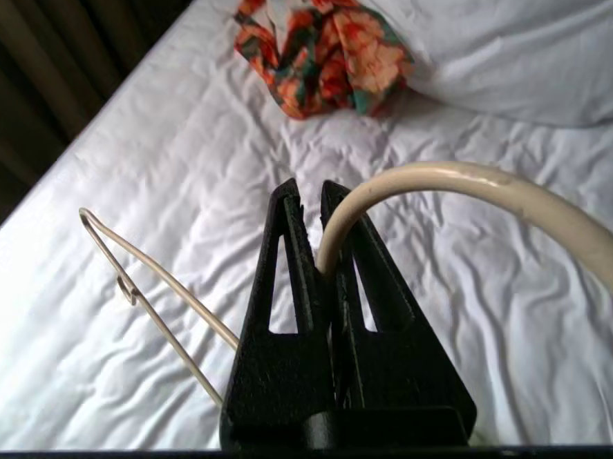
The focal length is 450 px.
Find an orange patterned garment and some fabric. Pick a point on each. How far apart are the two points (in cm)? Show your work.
Orange patterned garment: at (328, 56), depth ≈ 76.8 cm
Fabric: at (36, 366), depth ≈ 65.2 cm
Difference across the image ≈ 66.8 cm
Depth difference = 76.8 - 65.2 = 11.6 cm
Distance = √(difference across the image² + depth difference²) = √(66.8² + 11.6²) = 67.8 cm
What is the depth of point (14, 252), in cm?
75.5
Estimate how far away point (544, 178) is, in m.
0.695
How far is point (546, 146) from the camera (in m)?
0.722
